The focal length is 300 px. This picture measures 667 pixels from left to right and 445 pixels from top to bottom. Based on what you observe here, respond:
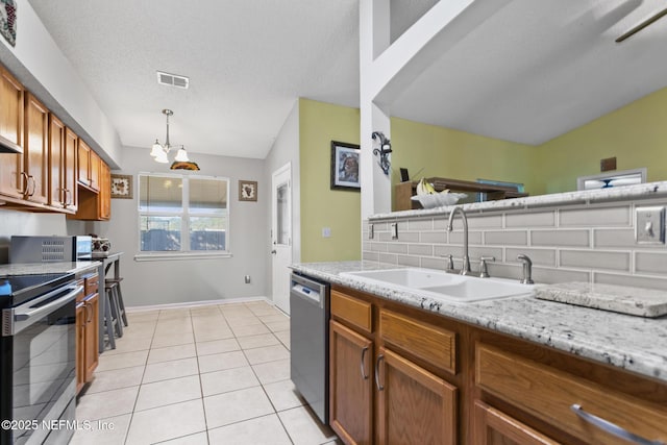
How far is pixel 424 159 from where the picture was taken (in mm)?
4324

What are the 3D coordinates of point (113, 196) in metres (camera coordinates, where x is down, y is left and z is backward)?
(-0.38, 3.19, -4.36)

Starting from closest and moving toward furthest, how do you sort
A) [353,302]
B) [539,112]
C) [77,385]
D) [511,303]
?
1. [511,303]
2. [353,302]
3. [77,385]
4. [539,112]

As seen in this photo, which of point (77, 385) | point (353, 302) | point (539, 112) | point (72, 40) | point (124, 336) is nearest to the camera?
point (353, 302)

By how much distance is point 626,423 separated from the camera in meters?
0.50

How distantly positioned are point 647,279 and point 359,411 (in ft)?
3.71

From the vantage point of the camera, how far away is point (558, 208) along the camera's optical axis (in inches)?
42.6

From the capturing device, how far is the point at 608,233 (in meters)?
0.95

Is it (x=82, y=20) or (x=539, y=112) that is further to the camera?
(x=539, y=112)

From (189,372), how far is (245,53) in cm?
287

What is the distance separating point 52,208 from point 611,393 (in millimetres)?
3428

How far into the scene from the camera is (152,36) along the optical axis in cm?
254

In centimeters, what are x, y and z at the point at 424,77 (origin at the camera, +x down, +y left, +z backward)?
(-167, -105, -348)

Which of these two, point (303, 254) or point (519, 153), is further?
point (519, 153)

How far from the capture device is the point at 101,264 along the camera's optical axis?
8.54ft

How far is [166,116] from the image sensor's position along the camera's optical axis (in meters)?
3.73

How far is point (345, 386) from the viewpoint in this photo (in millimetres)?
1446

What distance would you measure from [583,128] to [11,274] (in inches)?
248

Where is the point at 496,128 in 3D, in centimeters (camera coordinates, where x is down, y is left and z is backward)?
(-143, -248, -458)

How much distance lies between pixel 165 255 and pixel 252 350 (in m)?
2.52

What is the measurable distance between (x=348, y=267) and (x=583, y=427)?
56.3 inches

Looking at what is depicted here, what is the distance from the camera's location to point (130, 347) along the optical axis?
3.02 meters

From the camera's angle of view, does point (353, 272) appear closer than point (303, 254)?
Yes
